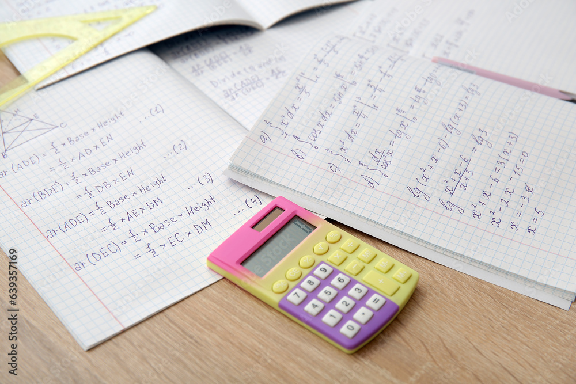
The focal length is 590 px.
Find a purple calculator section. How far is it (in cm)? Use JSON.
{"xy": [334, 305], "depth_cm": 29.3}
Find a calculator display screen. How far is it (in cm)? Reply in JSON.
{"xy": [277, 246], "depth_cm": 31.8}
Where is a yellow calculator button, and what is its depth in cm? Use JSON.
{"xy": [381, 282], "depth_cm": 30.0}
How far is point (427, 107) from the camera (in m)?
0.367
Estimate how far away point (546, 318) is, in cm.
30.2
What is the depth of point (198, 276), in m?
0.313
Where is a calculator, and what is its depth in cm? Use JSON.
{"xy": [316, 274], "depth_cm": 30.3}
